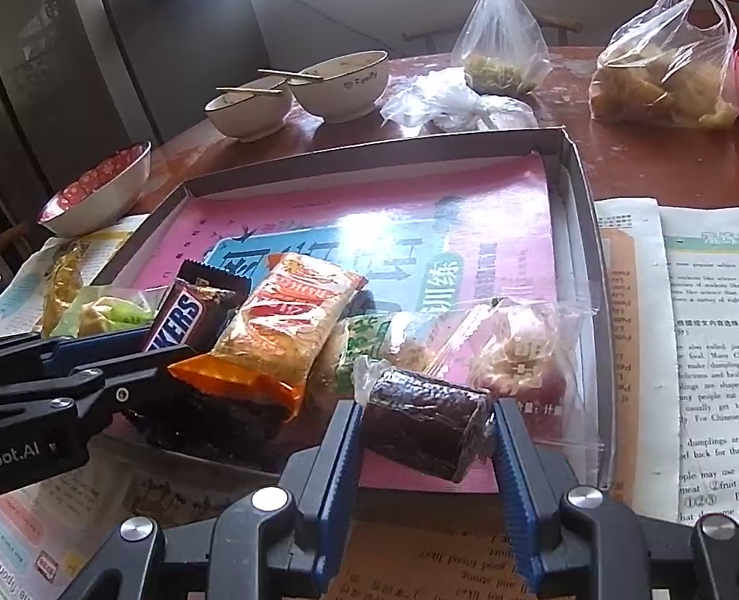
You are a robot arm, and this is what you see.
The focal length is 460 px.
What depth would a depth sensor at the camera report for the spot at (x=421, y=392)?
about 11.4 cm
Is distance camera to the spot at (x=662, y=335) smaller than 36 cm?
yes
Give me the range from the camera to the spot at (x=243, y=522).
about 7.3 cm
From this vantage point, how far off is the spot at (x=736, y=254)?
about 18.6 cm
